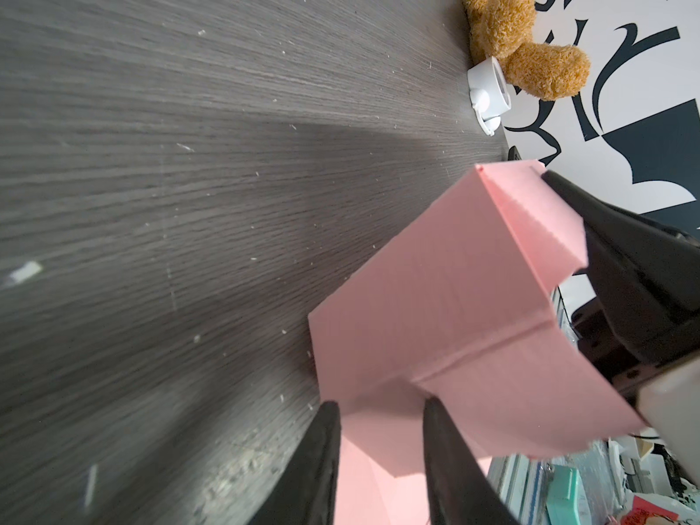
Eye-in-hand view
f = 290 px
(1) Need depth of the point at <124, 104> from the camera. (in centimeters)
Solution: I'd say 11.2 centimeters.
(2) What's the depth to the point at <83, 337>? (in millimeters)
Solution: Maybe 95 millimeters.
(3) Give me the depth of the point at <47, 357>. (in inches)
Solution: Estimated at 3.5 inches.
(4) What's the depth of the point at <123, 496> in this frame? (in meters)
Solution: The camera is 0.095 meters from the point at <123, 496>.
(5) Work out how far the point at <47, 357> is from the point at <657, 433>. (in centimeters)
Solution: About 15.6 centimeters apart.
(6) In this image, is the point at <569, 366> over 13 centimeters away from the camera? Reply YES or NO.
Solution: NO
